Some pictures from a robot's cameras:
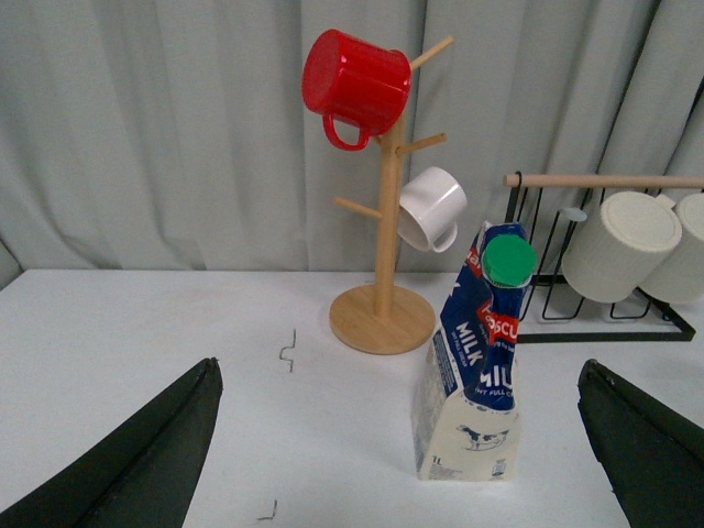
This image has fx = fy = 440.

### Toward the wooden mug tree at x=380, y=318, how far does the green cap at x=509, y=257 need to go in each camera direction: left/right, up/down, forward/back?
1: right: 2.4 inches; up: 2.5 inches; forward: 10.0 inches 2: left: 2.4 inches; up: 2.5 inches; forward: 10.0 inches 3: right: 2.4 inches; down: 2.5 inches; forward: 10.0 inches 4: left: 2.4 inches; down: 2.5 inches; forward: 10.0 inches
4

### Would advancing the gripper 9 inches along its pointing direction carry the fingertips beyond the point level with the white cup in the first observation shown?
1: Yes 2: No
2

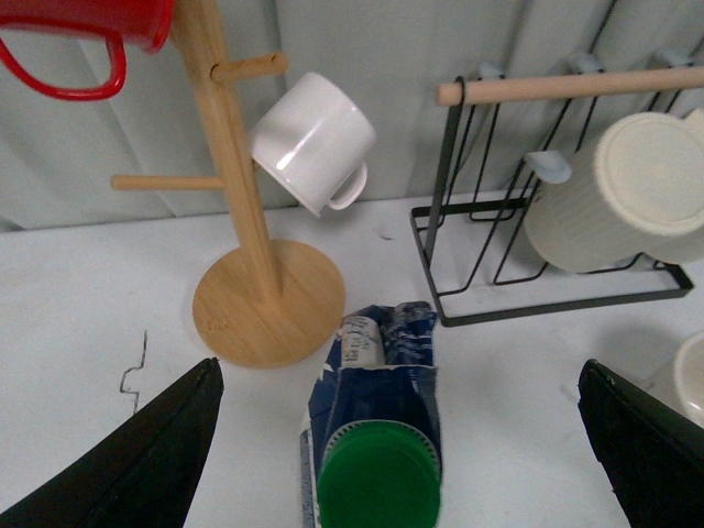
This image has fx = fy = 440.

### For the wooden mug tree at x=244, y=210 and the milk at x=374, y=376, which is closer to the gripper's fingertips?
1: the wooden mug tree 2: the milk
2

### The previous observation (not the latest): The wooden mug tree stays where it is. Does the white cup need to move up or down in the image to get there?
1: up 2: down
2

